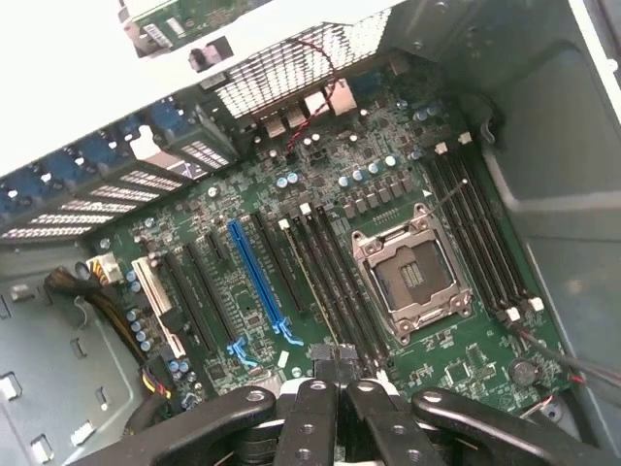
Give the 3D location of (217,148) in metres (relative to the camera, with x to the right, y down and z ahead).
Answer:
(-0.061, -0.059, 0.253)

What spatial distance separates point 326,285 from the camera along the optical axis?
31.3cm

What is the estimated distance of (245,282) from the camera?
12.54 inches

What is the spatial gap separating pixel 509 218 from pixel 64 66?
40.1 centimetres

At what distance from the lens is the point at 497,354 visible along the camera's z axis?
12.54 inches

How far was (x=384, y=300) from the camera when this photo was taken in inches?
12.26

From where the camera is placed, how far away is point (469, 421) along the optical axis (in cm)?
9.1

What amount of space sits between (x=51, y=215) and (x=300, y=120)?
18.1cm

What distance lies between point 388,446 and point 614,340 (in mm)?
261

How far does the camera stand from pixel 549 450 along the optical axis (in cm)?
7.9

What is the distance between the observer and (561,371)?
12.49 inches

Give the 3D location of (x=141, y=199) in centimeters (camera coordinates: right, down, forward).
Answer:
(-12.8, -2.9, 28.9)

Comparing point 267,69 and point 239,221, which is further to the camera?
point 239,221

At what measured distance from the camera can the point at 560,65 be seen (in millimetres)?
199

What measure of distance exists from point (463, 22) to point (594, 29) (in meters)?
0.068

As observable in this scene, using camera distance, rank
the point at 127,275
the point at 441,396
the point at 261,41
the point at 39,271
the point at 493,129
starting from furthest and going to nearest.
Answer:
the point at 127,275 > the point at 493,129 > the point at 39,271 > the point at 261,41 > the point at 441,396

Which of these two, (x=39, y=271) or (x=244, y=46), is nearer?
(x=244, y=46)

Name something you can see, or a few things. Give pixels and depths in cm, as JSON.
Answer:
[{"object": "socket", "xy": [411, 278], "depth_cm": 31.4}]
